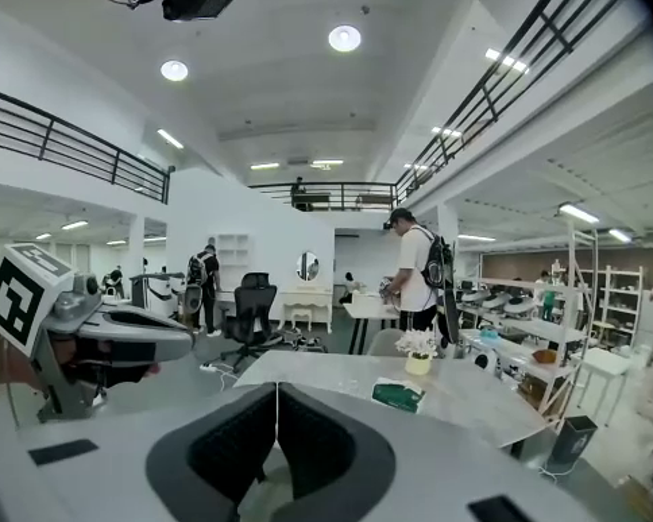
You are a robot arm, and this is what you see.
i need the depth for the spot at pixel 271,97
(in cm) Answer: 477.6 centimeters
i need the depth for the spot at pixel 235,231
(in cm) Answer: 401.9 centimeters
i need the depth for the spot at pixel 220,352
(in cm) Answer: 240.8 centimeters
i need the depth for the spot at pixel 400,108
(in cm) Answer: 465.8 centimeters
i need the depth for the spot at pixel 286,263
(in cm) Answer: 409.4 centimeters
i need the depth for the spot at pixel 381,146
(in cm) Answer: 656.1 centimeters
